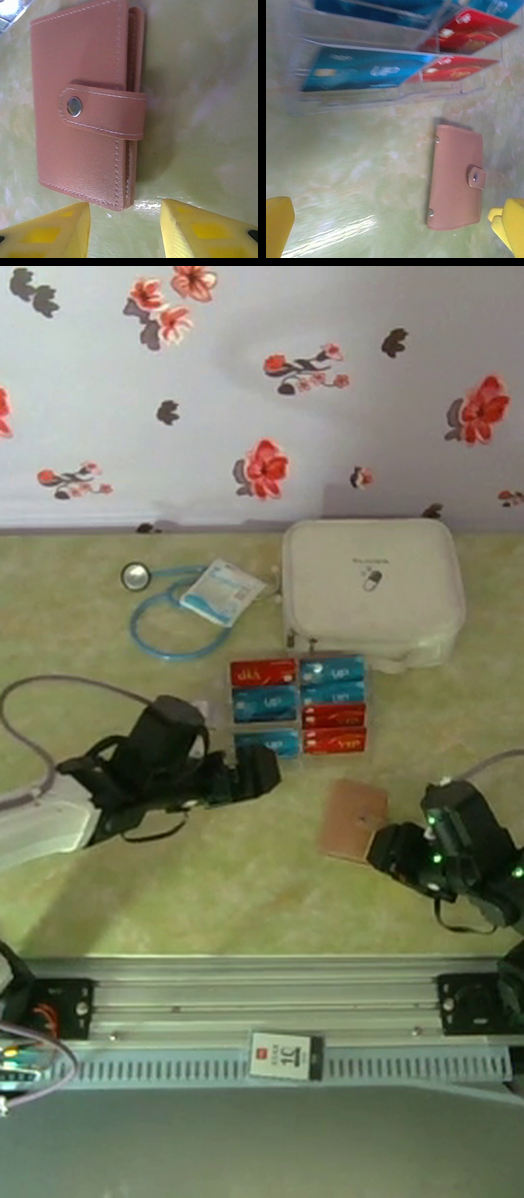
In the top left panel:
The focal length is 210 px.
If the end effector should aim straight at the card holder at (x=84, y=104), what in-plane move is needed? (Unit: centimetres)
left 2.0, then up 3.8
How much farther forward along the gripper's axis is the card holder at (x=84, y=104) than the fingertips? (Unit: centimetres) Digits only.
3.0
